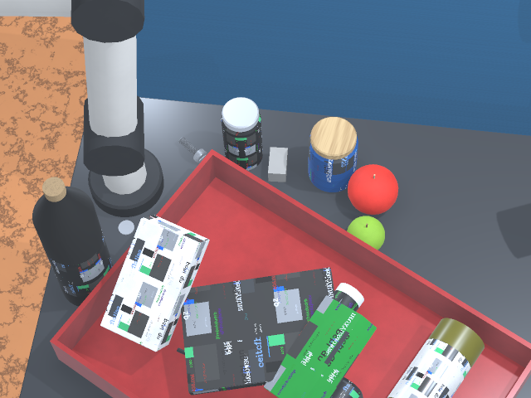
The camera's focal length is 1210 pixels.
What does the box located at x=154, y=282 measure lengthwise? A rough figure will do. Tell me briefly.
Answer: The longest visible dimension of the box located at x=154, y=282 is 0.2 meters.
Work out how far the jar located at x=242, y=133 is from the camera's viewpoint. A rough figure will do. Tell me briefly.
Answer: From the lens, the jar located at x=242, y=133 is about 1.9 meters away.
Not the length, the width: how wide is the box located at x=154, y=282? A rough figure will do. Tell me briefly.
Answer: Measured across, the box located at x=154, y=282 comes to 0.1 meters.
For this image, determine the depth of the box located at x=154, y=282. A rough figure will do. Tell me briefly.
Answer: The estimated depth of the box located at x=154, y=282 from the camera is 1.8 meters.
